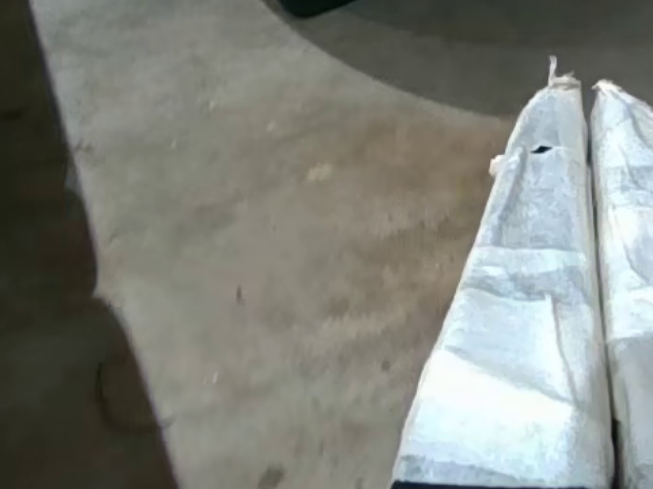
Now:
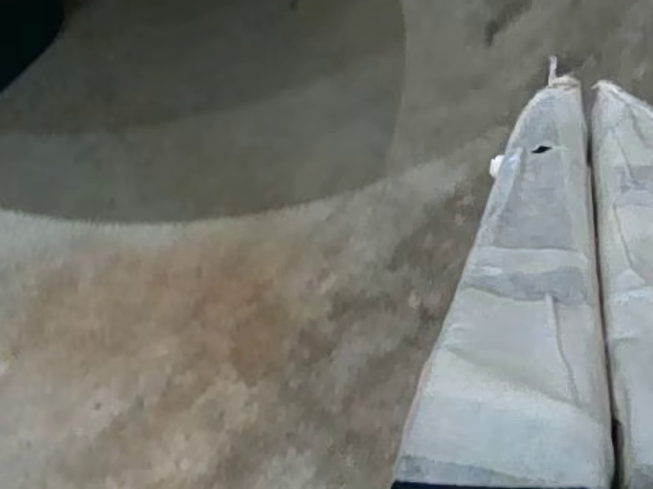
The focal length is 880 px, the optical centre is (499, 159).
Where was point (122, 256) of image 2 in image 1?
[432, 124]
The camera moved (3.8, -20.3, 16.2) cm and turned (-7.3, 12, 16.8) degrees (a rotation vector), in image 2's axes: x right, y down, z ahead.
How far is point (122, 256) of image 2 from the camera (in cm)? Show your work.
In image 1: (432, 124)
Lens distortion: small
Without the rotation = (432, 124) rotated by (7.3, -12, -16.8) degrees = (217, 58)
Shift in y = 58 − 256 = -198 px
Pixels from centre = 58 − 159 = -101 px
Depth = (focal length × move down − pixels from centre × move ahead) / shift = (880 × (-20.3) − (-101) × 16.2) / (-198) = (-17864 − (-1636.2)) / (-198) = -16227.8 / (-198) = 82.0 cm
